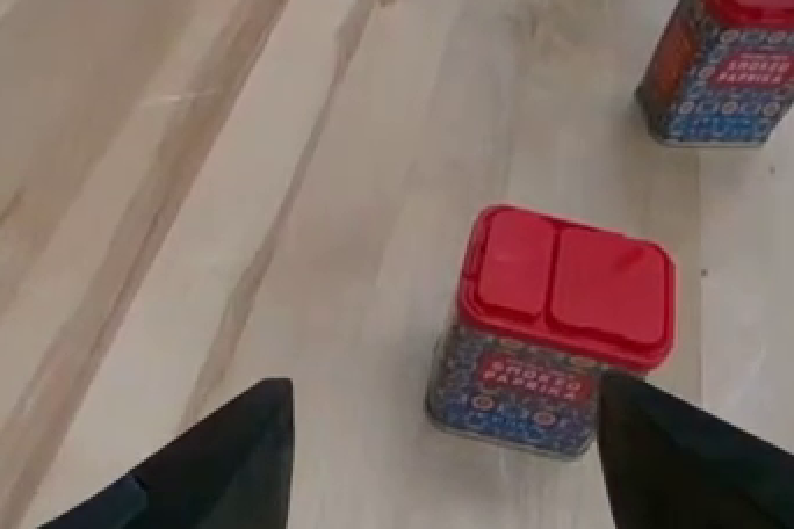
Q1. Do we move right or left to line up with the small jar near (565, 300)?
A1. To center on the small jar near (565, 300), the arm must translate right.

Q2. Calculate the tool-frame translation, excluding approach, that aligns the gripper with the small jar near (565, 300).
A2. Aligning the claw with the small jar near (565, 300) in the gripper's frame takes 0.05 m to the right and 0.03 m down.

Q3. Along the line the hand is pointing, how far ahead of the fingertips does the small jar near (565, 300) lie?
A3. In the gripper's forward direction, the gap from the tips to the small jar near (565, 300) measures 0.11 m.

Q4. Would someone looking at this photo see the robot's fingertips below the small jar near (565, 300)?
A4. Yes.

